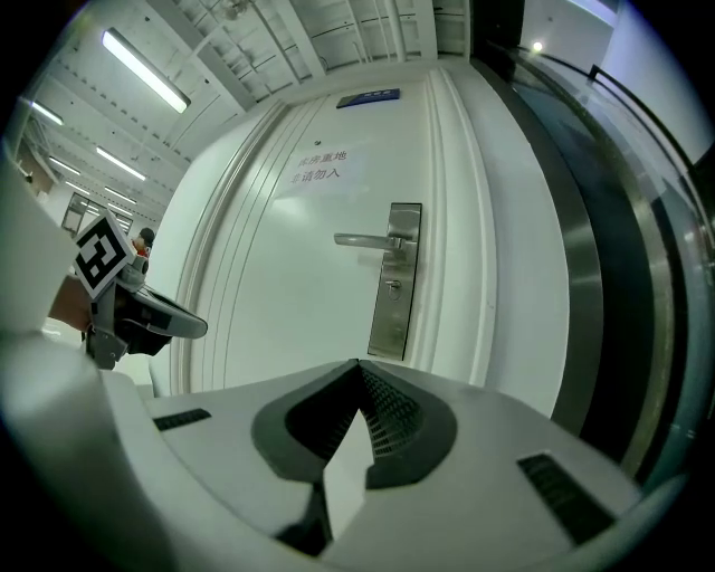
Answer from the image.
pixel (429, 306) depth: 10.9 in
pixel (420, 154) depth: 15.5 in
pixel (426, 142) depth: 15.7 in
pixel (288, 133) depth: 25.3 in
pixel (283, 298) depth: 16.0 in
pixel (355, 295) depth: 13.9 in
